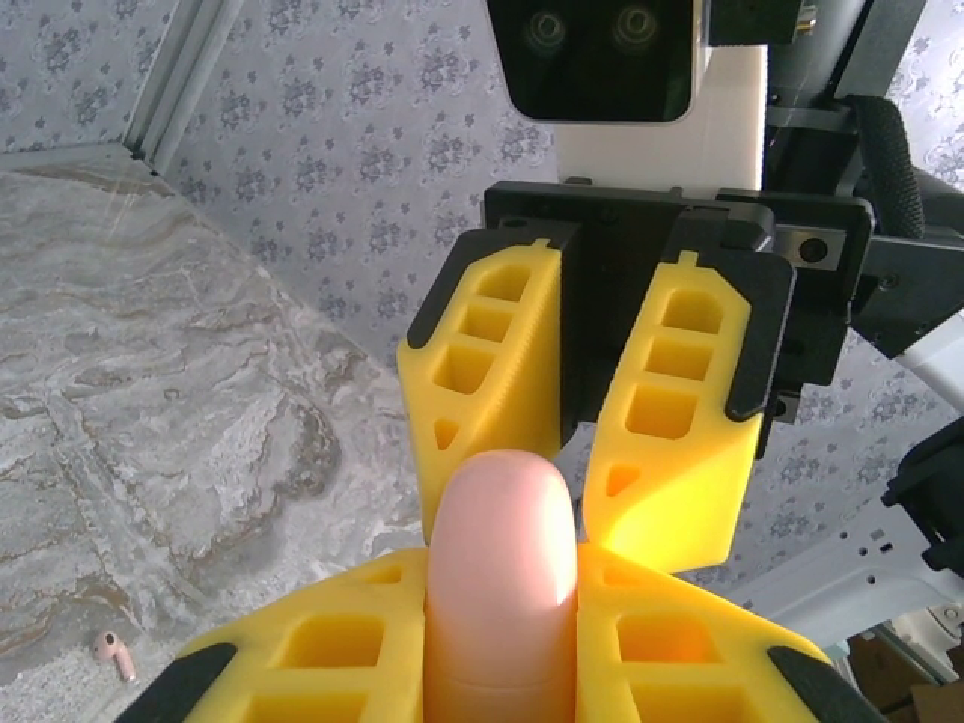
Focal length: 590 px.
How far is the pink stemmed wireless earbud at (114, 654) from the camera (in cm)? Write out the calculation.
True size: about 3.1 cm
Opposite edges: (97, 637), (134, 674)
Size in pixels = sqrt((134 - 97)^2 + (674 - 637)^2) = 52 px
Distance = focal length * true size / size in pixels = 590 * 3.1 / 52 = 35.2 cm
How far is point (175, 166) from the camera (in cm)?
75.0
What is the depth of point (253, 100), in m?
0.69
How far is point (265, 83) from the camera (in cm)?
67.9
